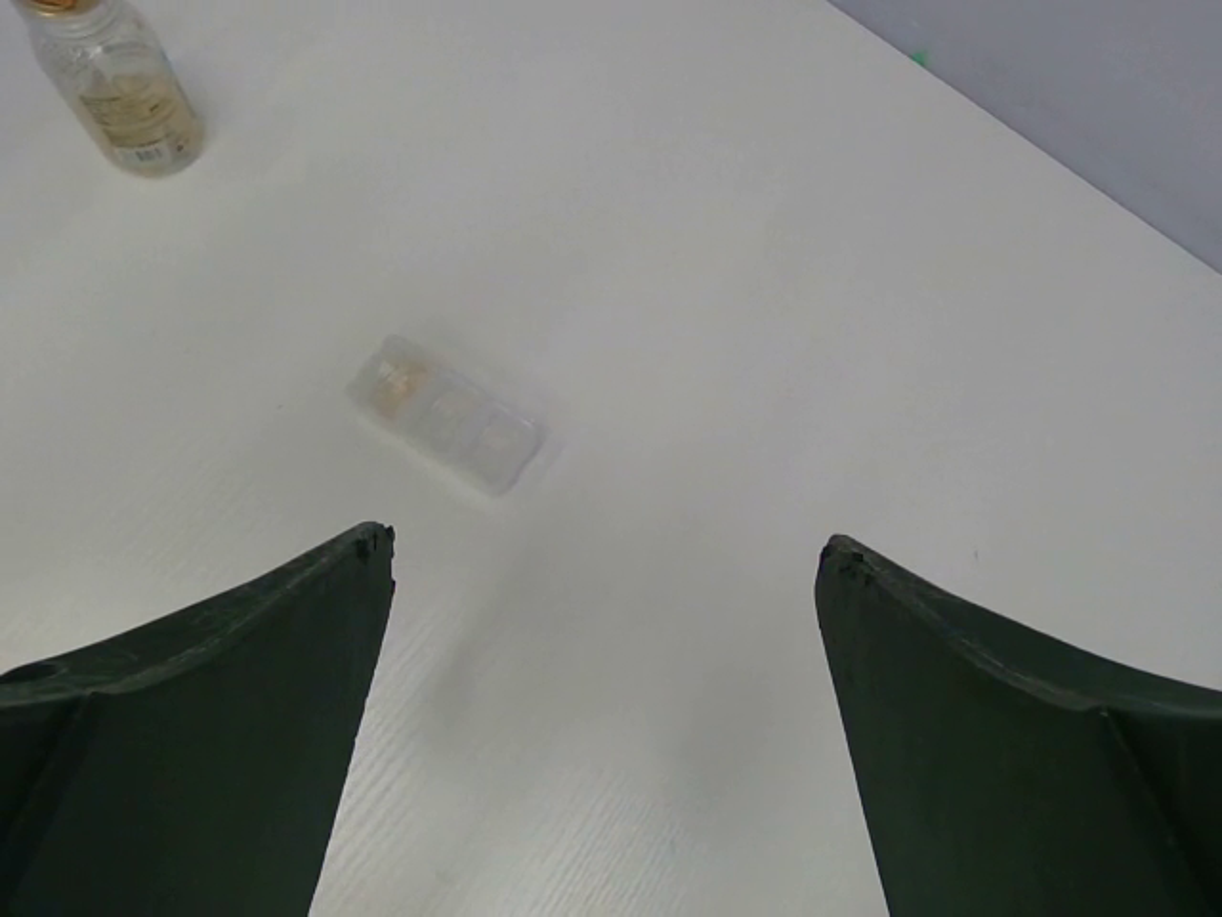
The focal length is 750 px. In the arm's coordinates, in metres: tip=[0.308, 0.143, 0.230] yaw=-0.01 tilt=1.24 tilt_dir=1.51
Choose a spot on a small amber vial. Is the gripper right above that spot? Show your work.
Small amber vial: at (96, 46)
Spot straight below the gripper: (534, 655)
Error right in the picture ≈ -0.203 m
Error up in the picture ≈ 0.236 m
Picture right, in the arm's axes = (cos(yaw), sin(yaw)) = (cos(-0.01), sin(-0.01)) = (1.000, -0.010)
Picture up, in the arm's axes = (-sin(yaw), cos(yaw)) = (0.010, 1.000)
Move = error right · picture right + error up · picture up = -0.203 · (1.000, -0.010) + 0.236 · (0.010, 1.000) = (-0.201, 0.238) m
New position = tip + move = (0.308, 0.143) + (-0.201, 0.238) = (0.107, 0.381) m
Length of the move = √((-0.201)² + 0.238²) = 0.312 m
Lined up (within 0.02 m)? 0.312 ≥ 0.02, so no
